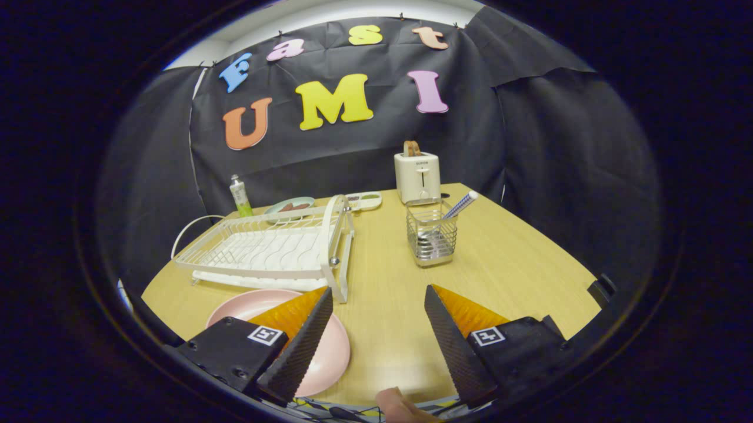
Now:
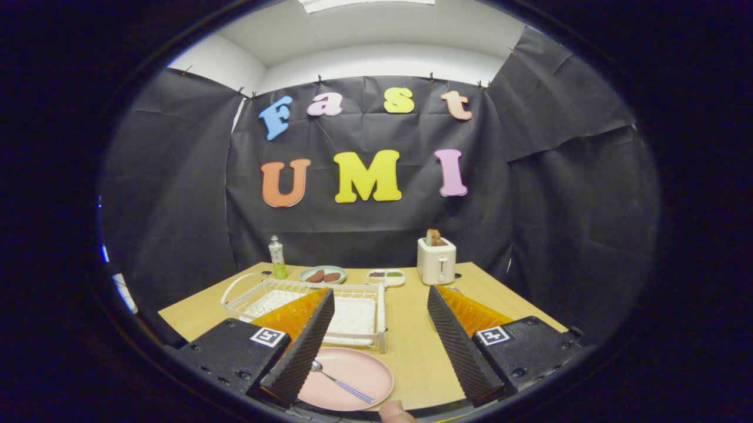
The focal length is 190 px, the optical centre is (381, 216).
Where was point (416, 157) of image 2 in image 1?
[387, 78]
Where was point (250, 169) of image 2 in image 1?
[212, 123]
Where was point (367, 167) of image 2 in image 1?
[332, 91]
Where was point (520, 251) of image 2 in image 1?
[515, 177]
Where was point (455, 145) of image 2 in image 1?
[431, 69]
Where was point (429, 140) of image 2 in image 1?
[400, 65]
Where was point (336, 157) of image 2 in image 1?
[298, 89]
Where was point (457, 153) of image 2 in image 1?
[434, 74]
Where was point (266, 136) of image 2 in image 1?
[227, 89]
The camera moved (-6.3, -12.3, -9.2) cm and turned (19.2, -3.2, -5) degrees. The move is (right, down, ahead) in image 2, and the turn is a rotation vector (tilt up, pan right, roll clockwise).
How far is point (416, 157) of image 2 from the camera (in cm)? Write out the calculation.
Same point in image 1: (387, 78)
Lens distortion: too large to triangulate
Depth by eye ≈ 91.8 cm
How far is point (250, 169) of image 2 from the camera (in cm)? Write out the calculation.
Same point in image 1: (212, 123)
Lens distortion: too large to triangulate
Depth by eye ≈ 89.2 cm
